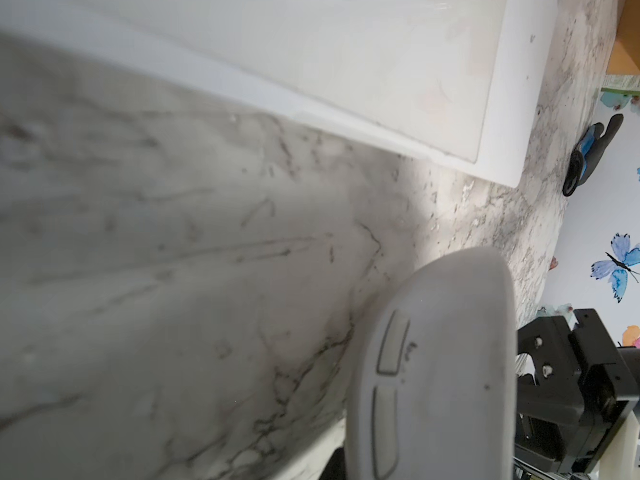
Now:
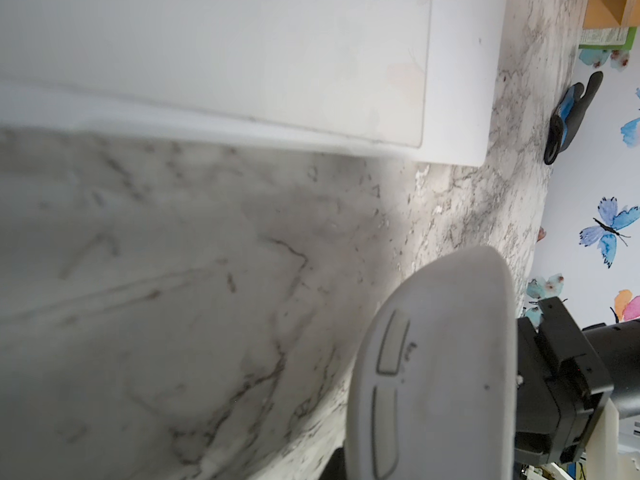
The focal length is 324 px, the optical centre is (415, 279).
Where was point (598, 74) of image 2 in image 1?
[619, 116]
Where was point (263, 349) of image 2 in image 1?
[341, 317]
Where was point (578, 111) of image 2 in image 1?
[598, 149]
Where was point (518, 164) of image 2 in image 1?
[541, 191]
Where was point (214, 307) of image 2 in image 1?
[318, 272]
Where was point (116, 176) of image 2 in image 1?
[284, 155]
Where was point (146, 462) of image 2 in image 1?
[256, 392]
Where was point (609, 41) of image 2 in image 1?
[629, 87]
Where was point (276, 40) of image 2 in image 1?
[398, 66]
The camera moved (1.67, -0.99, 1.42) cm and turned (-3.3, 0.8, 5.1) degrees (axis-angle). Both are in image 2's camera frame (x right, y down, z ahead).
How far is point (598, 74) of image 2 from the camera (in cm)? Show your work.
Same point in image 1: (619, 116)
Lens distortion: small, but non-square pixels can throw off triangulation
Depth ≈ 55.5 cm
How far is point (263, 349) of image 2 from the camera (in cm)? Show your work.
Same point in image 1: (341, 317)
Lens distortion: small
With the camera's turn undone = (341, 317) rotated by (3.3, -0.8, -5.1) degrees = (340, 305)
Disparity in x = 340 - 263 = 77 px
Pixels from centre = 340 - 415 = -75 px
Depth = (focal length * move right - pixels from centre * move ahead) / disparity = (324 * 1.67 - (-75) * 1.42) / 77 = (541.08 - (-106.5)) / 77 = 647.58 / 77 = 8.4 cm
